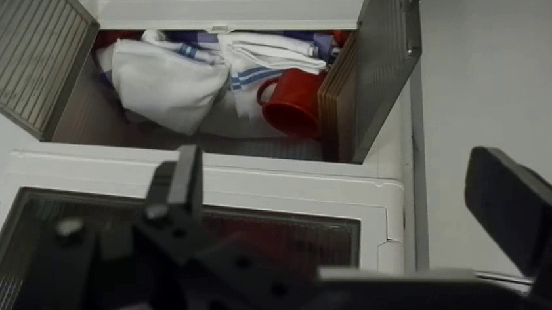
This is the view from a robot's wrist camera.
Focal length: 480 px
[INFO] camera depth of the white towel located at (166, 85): 718 mm
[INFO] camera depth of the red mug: 682 mm
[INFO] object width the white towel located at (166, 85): 160 mm
